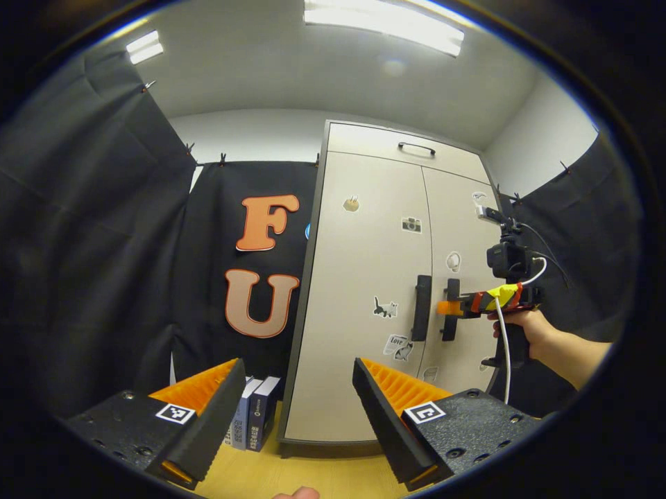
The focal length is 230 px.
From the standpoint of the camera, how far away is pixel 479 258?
1.519 ft

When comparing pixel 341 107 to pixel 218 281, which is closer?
pixel 218 281

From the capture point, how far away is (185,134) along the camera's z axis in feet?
5.532

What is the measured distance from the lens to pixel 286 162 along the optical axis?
1095mm

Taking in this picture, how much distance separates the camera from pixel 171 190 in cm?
78.8

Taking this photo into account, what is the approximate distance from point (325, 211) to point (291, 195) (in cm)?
60.8

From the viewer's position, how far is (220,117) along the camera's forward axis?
1.779 meters

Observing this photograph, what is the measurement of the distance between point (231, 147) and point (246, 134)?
22.7 cm

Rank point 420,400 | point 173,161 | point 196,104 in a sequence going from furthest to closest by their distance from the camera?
point 196,104 > point 173,161 > point 420,400

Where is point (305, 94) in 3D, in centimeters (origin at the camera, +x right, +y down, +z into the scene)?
(-19.5, -175.0, 168.7)

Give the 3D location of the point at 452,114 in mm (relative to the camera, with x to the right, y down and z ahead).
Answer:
(1307, -1553, 1632)

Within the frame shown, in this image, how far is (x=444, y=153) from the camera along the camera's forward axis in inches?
22.50

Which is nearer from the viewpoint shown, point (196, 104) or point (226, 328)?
point (226, 328)

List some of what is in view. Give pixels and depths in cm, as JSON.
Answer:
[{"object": "cabinet", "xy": [337, 370], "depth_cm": 37.2}, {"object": "books", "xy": [261, 416], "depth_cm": 35.6}]

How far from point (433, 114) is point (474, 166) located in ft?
5.972

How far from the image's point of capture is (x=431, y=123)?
1872mm

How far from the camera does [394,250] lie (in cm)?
45.4

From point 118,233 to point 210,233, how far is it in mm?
482
